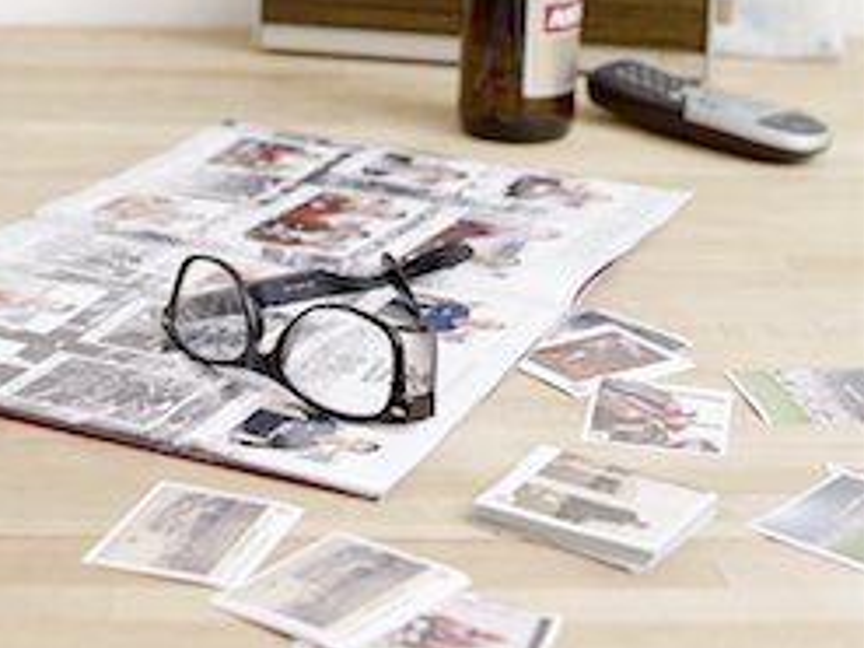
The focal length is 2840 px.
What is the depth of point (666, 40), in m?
1.729
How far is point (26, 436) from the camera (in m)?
1.226
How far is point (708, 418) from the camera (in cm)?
125.3
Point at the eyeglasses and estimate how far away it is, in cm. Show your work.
Location: (316, 334)
Edge pixels: (166, 306), (435, 355)
Size in pixels = √((435 - 166)² + (355 - 306)²) = 273 px
Real size ≈ 12.3 cm
Depth = focal length × real size / size in pixels = 2840 × 12.3 / 273 = 128.0 cm
